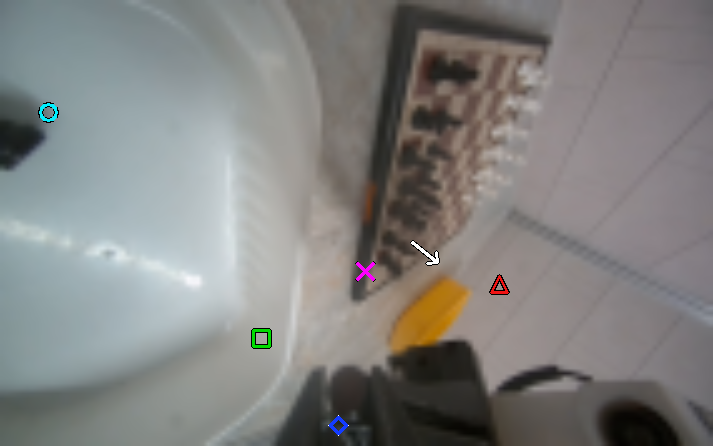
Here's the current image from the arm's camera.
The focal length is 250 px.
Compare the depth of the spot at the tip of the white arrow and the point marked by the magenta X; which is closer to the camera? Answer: the point marked by the magenta X
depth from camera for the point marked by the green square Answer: 201mm
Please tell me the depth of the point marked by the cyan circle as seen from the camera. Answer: 96mm
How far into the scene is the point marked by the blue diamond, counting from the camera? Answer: 65mm
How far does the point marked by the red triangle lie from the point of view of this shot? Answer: 800mm
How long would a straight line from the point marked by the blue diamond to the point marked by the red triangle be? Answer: 895mm
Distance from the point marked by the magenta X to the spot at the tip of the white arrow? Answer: 308mm
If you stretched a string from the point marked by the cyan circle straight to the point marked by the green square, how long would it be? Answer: 167mm
